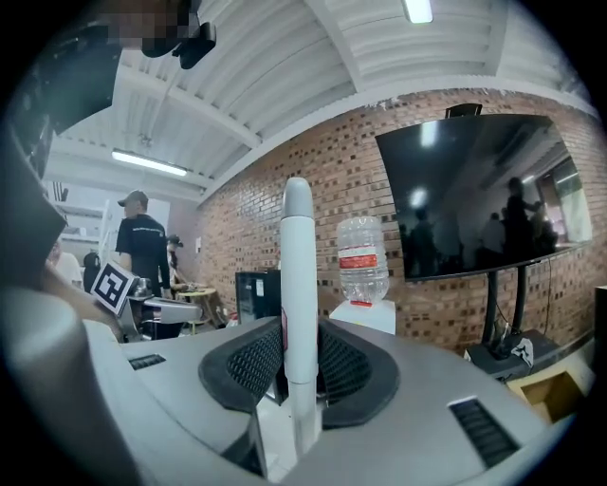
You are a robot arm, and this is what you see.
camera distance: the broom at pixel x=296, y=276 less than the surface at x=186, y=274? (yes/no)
Yes

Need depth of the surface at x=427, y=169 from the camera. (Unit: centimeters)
About 48.8 cm

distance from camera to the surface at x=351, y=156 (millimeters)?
About 1102 mm

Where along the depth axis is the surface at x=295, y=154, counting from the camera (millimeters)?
About 1446 mm

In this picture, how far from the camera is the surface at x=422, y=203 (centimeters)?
About 50.4 cm

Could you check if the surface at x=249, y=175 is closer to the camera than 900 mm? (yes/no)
No

